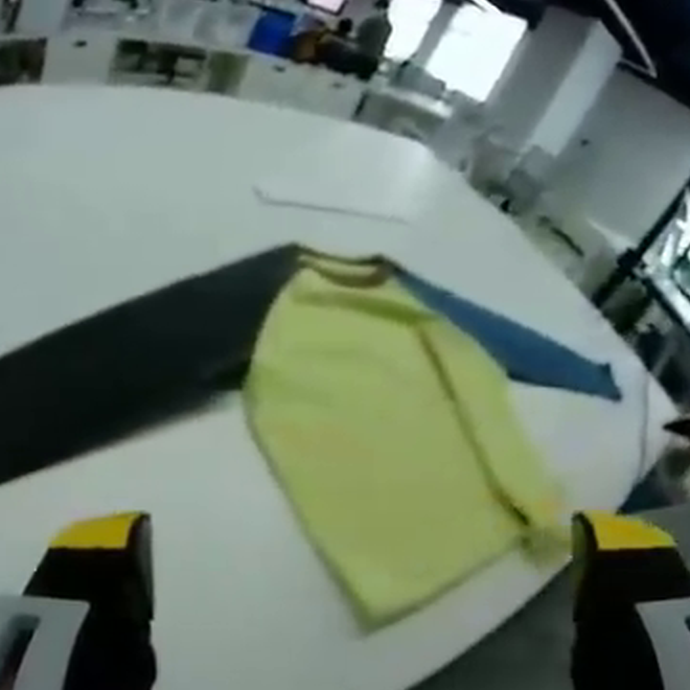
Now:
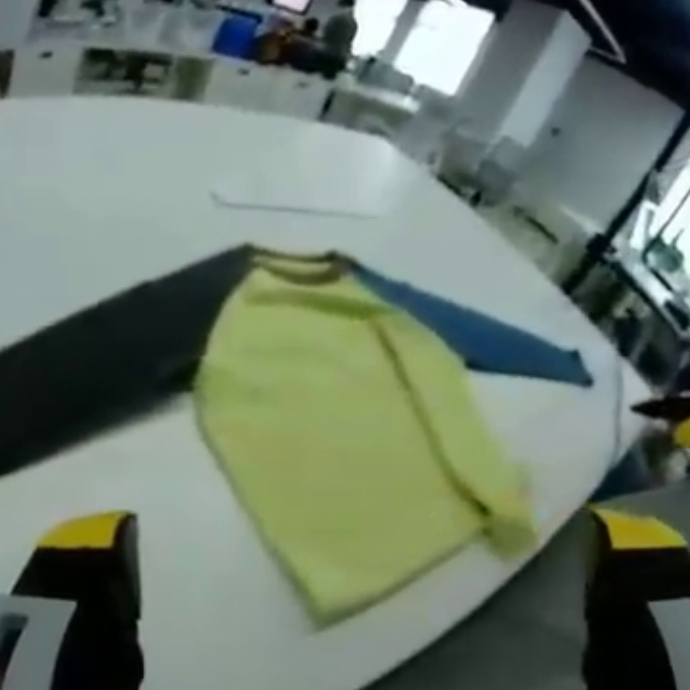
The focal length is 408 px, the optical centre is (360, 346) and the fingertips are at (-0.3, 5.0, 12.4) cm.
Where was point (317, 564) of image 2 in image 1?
[364, 567]
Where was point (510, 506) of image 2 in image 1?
[547, 516]
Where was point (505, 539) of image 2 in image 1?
[540, 548]
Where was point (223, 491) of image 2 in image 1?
[271, 491]
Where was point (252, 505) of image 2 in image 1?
[299, 505]
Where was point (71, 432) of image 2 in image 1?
[113, 427]
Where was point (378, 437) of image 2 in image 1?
[422, 443]
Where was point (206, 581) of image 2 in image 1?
[250, 582]
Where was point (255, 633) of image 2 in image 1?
[300, 635]
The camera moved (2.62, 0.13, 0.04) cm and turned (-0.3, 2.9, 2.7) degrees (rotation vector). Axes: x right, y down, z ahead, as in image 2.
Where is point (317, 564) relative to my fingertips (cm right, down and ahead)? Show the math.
In image 1: (364, 567)
Lens distortion: too large to triangulate
Estimated depth ≈ 24.2 cm
Right of the camera ≈ -2.8 cm
Down from the camera ≈ 14.4 cm
From the fingertips = (right, down, depth) - fingertips = (-2.8, 14.4, 24.2) - (-0.3, 5.0, 12.4) = (-2.5, 9.4, 11.8) cm
Would the fingertips close on that exact spot? no
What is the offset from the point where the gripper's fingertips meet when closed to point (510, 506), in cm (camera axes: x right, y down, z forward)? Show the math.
In image 1: (547, 516)
Lens distortion: too large to triangulate
Estimated depth ≈ 31.2 cm
Right of the camera ≈ 12.9 cm
Down from the camera ≈ 13.7 cm
From the fingertips = (right, down, depth) - fingertips = (12.9, 13.7, 31.2) - (-0.3, 5.0, 12.4) = (13.2, 8.7, 18.8) cm
Would the fingertips close on that exact spot? no
